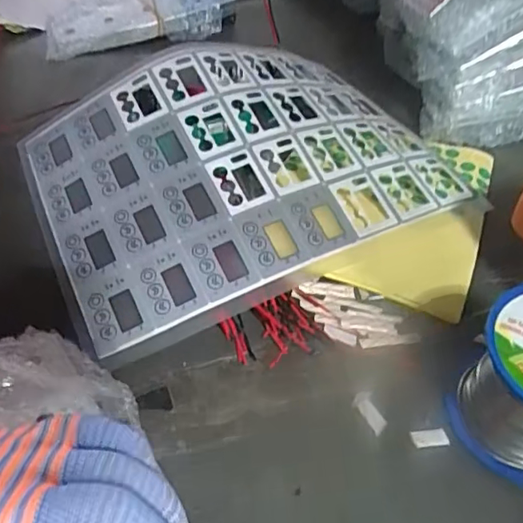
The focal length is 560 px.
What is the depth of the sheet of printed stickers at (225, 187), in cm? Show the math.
Edge pixels: (34, 205), (489, 205)
Actual size ≈ 29.4 cm
Size in pixels = 489 - 34 = 455 px
Distance = focal length · actual size / size in pixels = 560 · 29.4 / 455 = 36.2 cm
